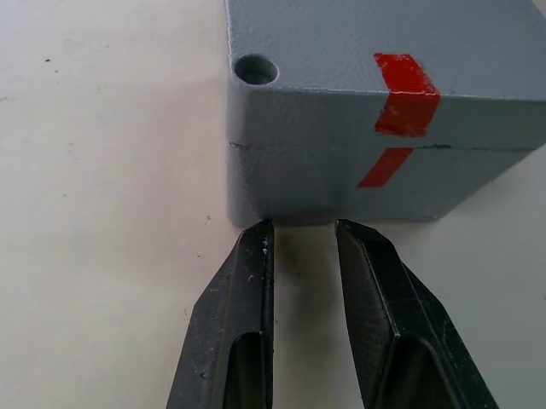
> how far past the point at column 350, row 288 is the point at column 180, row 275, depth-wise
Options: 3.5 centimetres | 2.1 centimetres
2.1 centimetres
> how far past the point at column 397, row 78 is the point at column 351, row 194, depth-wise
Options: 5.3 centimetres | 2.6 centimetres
2.6 centimetres
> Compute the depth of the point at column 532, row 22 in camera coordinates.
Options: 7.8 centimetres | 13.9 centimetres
7.8 centimetres
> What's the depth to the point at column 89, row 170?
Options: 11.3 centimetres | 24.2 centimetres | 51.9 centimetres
11.3 centimetres
